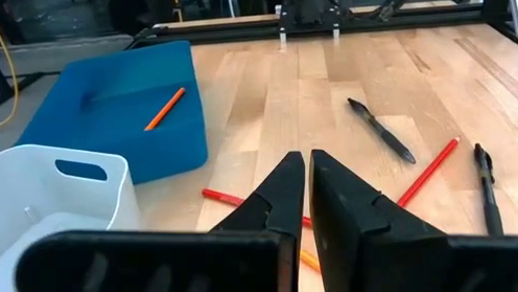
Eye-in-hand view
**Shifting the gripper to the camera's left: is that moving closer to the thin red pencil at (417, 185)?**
No

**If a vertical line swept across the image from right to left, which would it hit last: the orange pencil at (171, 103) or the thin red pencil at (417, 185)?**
The orange pencil

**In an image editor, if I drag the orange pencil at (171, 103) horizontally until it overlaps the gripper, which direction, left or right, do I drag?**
Right

